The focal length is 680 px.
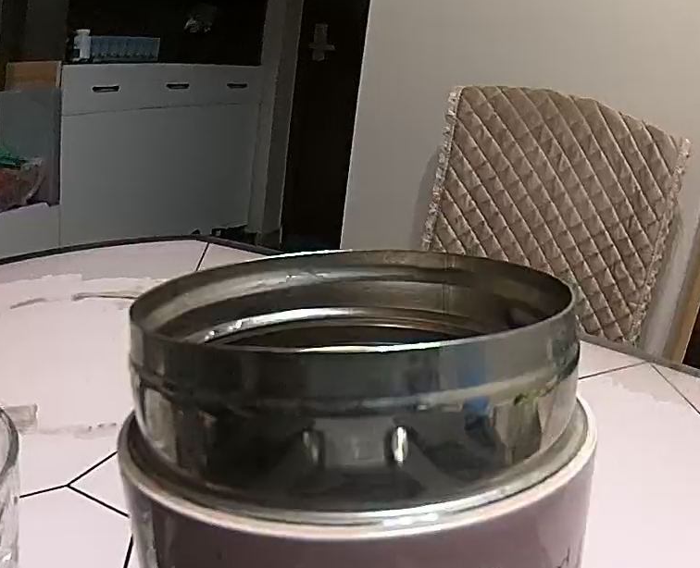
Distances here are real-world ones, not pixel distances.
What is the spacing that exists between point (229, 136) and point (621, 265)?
213.6cm

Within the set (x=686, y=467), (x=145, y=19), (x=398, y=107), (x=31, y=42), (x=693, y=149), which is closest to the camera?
(x=686, y=467)

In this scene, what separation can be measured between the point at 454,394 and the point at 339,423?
13mm

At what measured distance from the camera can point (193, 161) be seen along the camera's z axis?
2.75m

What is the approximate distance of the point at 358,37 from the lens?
2.95 metres

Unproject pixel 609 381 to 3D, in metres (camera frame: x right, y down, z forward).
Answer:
(0.189, 0.066, 0.474)

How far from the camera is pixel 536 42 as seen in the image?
124.2cm

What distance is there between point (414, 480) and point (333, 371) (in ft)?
0.05

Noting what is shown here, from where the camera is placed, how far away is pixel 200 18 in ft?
9.37

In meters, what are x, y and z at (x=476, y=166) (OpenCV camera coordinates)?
(0.216, -0.209, 1.178)

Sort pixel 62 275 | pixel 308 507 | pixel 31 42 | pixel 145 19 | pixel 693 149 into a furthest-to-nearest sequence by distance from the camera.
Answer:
1. pixel 145 19
2. pixel 31 42
3. pixel 693 149
4. pixel 62 275
5. pixel 308 507

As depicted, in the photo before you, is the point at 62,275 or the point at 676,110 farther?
the point at 676,110

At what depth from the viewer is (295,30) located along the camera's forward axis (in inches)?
120.99

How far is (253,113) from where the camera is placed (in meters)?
3.02

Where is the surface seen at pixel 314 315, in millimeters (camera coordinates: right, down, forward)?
(-6, 6, 121)

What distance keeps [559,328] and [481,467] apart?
21 mm

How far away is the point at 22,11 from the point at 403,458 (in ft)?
8.52

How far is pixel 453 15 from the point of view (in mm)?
1302

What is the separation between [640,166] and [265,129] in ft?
7.41

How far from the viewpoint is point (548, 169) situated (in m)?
1.13

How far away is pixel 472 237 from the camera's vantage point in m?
1.20

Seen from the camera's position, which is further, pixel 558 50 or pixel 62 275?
pixel 558 50

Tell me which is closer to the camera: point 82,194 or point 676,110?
point 676,110
